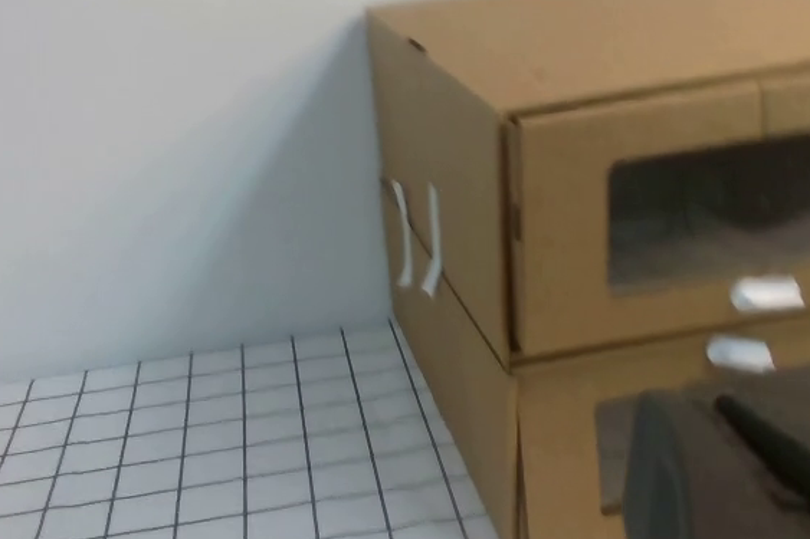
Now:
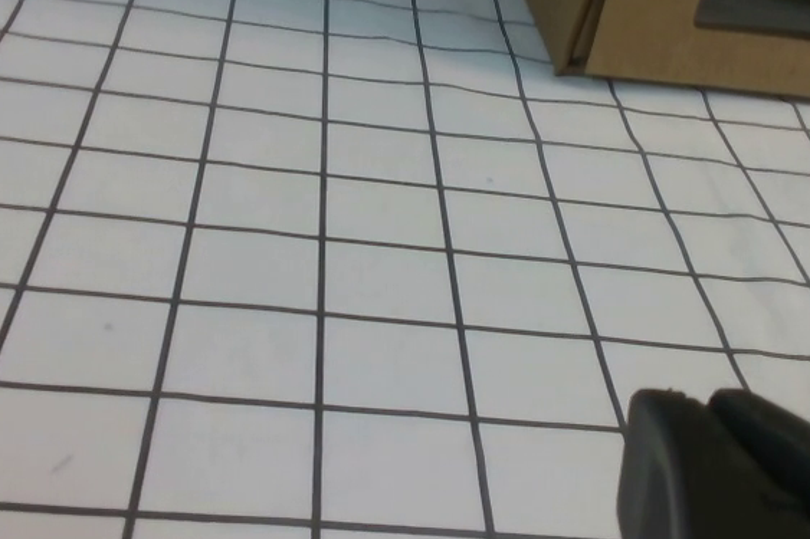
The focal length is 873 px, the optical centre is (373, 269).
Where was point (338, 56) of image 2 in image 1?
out of view
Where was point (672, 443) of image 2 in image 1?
on the gripper
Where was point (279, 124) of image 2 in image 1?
out of view
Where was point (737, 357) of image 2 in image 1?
out of view
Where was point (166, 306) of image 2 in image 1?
out of view
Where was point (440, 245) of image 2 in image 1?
out of view
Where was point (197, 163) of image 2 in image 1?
out of view
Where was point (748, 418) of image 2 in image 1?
on the gripper
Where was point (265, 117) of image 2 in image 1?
out of view
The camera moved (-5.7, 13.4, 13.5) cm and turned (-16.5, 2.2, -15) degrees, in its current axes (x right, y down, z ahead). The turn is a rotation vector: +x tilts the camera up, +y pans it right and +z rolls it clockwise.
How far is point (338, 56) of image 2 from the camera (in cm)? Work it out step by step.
Match in image 1: out of view, so can't triangulate
Depth: about 41.5 cm
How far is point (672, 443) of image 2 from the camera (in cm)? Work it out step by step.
Match in image 1: it moves with the camera, so can't triangulate
Depth: about 9.9 cm
